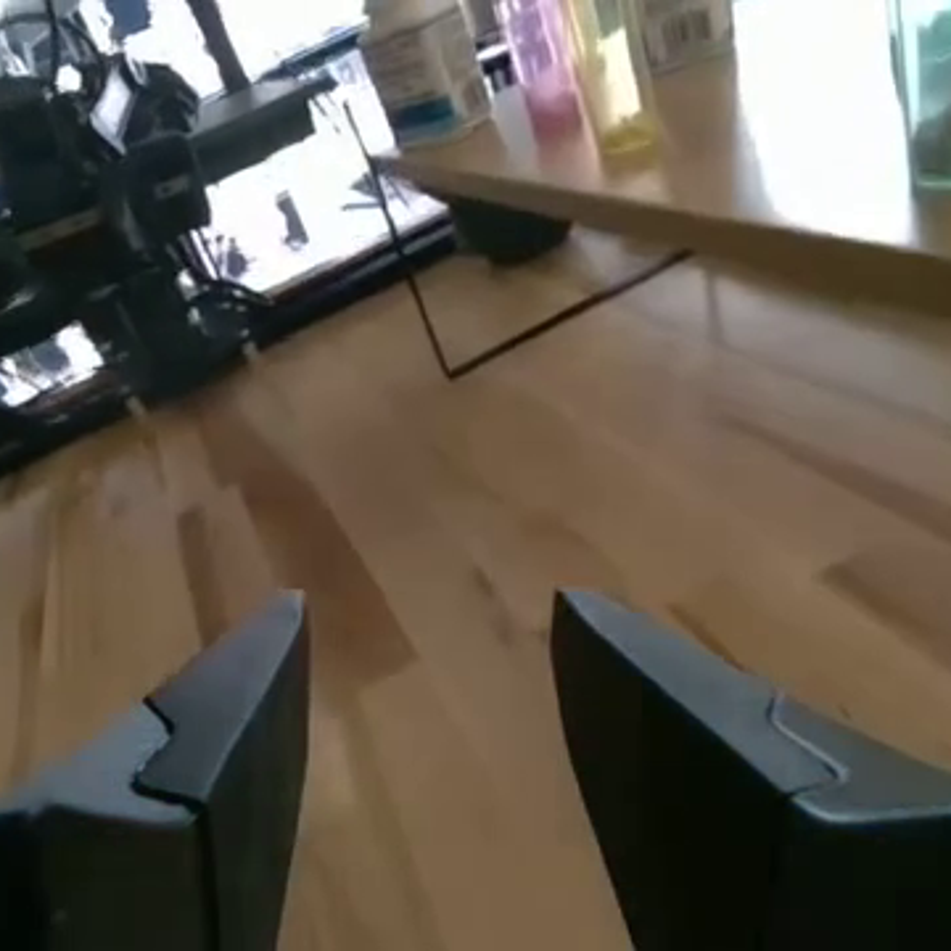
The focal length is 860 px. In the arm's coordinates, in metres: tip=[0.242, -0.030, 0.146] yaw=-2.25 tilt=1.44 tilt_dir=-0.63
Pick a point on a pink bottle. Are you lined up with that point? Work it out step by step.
Pink bottle: pixel (542, 80)
Where the gripper would land if it went straight down: below the image
Error right in the image ≈ 0.078 m
Error up in the image ≈ 0.314 m
Image right, in the arm's axes = (cos(yaw), sin(yaw)) = (cos(-2.25), sin(-2.25)) = (-0.628, -0.778)
Image up, in the arm's axes = (-sin(yaw), cos(yaw)) = (0.778, -0.628)
Move = error right × image right + error up × image up = 0.078 × (-0.628, -0.778) + 0.314 × (0.778, -0.628) = (0.195, -0.258) m
New position = tip + move = (0.242, -0.030) + (0.195, -0.258) = (0.437, -0.288) m
Length of the move = √(0.195² + (-0.258)²) = 0.323 m
Lined up (within 0.02 m)? 0.323 ≥ 0.02, so no
